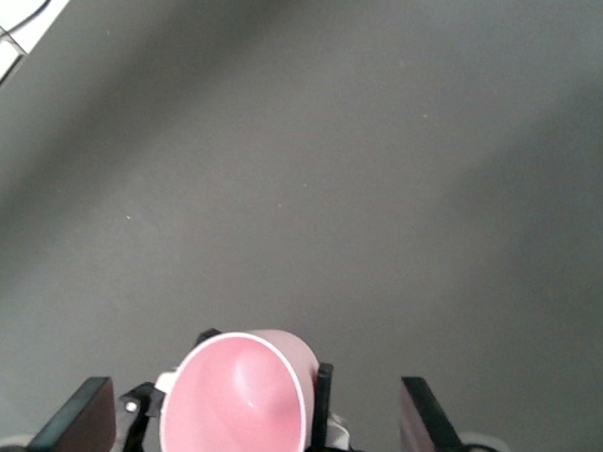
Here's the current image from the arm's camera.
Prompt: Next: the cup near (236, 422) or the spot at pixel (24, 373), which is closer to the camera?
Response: the cup near (236, 422)

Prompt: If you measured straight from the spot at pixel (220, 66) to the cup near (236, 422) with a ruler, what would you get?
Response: 45.2 cm

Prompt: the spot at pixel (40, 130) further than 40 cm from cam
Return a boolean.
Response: true

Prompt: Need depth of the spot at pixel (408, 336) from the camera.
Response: 64.4 cm

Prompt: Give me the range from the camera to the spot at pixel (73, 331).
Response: 70.9 cm

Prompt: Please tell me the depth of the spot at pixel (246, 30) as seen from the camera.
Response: 57.6 cm

